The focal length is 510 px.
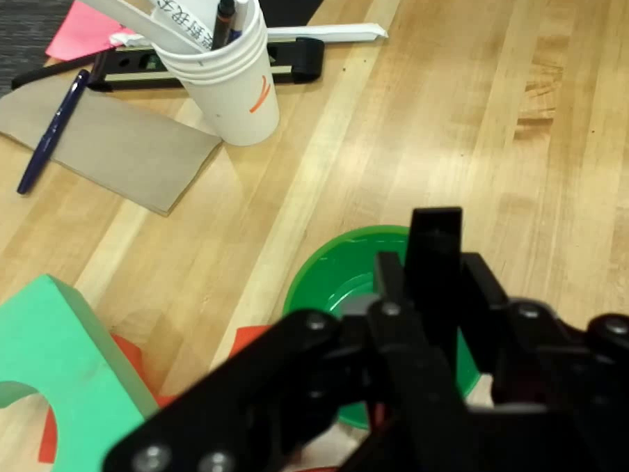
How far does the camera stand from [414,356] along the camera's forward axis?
0.099 m

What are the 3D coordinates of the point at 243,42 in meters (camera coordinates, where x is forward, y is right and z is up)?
(0.345, -0.047, 0.130)

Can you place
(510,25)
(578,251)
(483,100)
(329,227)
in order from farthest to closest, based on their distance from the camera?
(510,25), (483,100), (329,227), (578,251)

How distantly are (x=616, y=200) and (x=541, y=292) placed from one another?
9.2 centimetres

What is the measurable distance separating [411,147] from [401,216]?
2.51 inches

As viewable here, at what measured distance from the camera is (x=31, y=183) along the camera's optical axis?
0.465 meters

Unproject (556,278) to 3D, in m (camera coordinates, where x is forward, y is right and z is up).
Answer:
(0.339, 0.165, -0.029)

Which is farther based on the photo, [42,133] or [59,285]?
[42,133]

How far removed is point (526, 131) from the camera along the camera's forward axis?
39.6cm

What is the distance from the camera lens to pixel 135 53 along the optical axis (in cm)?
50.2

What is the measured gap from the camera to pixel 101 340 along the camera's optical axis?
31.1 centimetres

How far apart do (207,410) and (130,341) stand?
30.0 cm

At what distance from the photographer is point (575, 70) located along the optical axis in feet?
1.361

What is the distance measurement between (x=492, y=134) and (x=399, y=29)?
0.149 meters

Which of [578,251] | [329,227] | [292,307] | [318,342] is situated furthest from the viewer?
[329,227]

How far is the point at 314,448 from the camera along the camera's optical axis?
0.323 m

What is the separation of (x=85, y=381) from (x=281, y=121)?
26.0 centimetres

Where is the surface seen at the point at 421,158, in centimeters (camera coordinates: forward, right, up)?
(40.4, 8.6, 6.2)

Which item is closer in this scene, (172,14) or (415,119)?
(172,14)

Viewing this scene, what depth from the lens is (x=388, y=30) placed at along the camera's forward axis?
477mm

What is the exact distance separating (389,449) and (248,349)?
0.038m

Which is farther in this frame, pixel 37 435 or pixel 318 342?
pixel 37 435

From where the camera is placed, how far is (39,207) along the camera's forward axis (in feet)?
1.501
